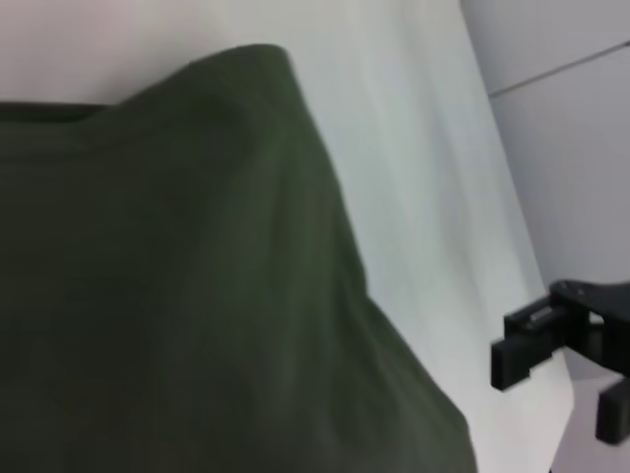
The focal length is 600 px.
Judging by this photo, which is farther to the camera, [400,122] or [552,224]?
[552,224]

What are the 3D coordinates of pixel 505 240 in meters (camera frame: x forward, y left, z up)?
(0.652, -0.213, -0.001)

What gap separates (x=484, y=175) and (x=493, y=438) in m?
0.288

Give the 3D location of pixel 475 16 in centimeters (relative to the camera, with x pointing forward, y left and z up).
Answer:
(76.5, -21.2, 28.3)

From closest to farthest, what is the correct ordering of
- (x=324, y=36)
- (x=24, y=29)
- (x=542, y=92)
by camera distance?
(x=24, y=29) < (x=324, y=36) < (x=542, y=92)

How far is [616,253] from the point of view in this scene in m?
0.733

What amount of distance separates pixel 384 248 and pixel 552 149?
442mm

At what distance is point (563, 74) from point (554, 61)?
1.9cm

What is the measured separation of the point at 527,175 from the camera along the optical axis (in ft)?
2.521

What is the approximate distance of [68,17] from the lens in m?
0.230

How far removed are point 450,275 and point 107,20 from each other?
335mm

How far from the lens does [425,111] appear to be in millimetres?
544

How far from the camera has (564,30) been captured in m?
0.716

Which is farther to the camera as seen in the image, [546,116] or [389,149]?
[546,116]

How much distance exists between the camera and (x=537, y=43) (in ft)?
2.408

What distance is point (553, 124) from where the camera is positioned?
74.2 cm

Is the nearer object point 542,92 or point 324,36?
point 324,36

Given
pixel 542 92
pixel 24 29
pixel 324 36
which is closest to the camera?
pixel 24 29

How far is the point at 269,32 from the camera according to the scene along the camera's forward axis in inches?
13.76

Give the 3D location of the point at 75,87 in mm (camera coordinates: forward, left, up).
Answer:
(224, 86, 57)

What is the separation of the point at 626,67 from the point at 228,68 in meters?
0.622

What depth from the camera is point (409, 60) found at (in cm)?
54.4

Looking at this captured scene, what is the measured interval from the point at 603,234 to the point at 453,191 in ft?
0.967
